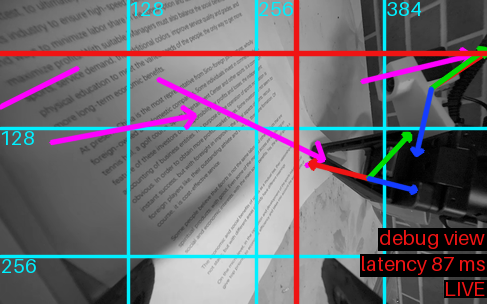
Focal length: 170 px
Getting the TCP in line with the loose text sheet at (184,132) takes 3.3 centimetres left and 5.6 centimetres up.
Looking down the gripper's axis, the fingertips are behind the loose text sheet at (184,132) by 4.5 centimetres.
